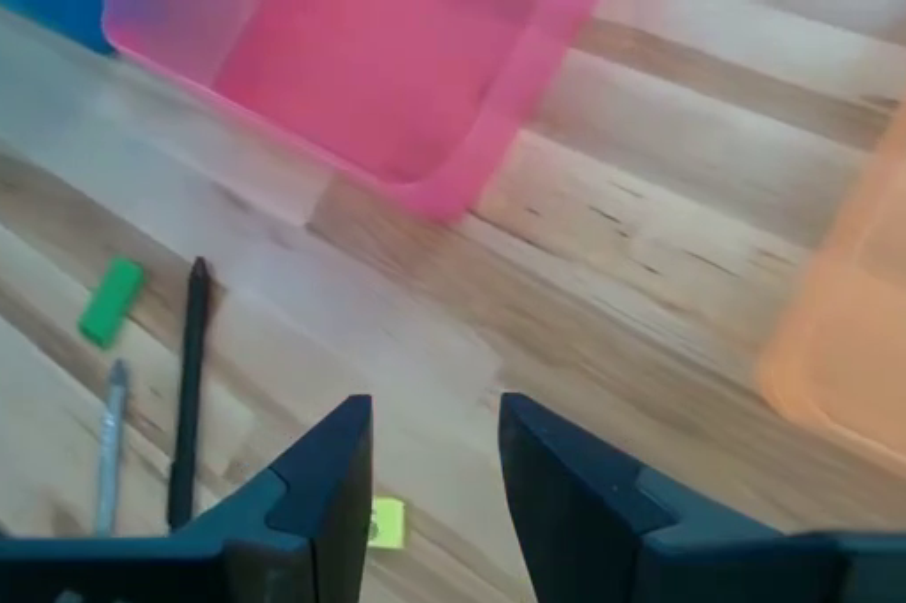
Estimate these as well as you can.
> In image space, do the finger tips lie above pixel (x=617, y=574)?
yep
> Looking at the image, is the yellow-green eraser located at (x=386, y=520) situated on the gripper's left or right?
left
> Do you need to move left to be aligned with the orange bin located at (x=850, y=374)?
nope
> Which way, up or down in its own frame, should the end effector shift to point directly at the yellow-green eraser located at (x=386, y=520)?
down
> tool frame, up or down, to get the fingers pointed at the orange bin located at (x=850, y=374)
down
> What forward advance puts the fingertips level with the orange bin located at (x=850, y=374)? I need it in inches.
3.8 inches
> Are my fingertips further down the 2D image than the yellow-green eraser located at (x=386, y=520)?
nope
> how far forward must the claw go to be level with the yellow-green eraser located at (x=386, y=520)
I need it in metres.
0.105 metres
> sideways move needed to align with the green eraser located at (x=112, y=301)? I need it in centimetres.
16.0 centimetres left
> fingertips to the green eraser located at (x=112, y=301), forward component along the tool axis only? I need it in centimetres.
19.6 centimetres
